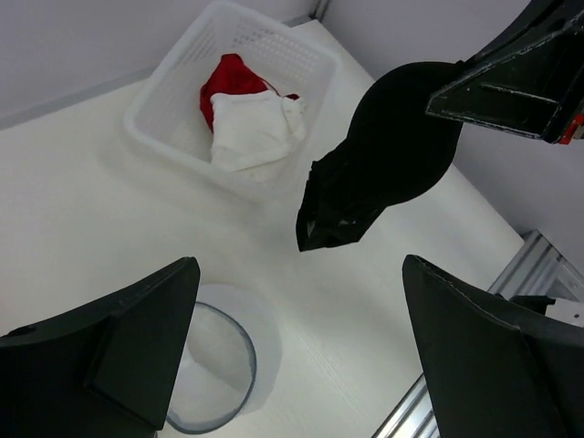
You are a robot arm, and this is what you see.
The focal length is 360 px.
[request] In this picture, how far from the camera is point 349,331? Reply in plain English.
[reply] Its depth is about 22.3 inches.
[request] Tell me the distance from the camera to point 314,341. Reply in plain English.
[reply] Its depth is about 21.4 inches.
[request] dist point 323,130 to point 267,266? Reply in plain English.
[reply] About 12.2 inches apart.
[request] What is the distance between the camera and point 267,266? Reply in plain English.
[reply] Looks like 22.5 inches.
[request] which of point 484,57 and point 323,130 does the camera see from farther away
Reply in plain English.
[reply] Point 323,130 sits farther back.
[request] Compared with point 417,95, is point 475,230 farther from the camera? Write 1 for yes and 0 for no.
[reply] 1
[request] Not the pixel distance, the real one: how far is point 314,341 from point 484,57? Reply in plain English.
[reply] Looks like 17.4 inches.
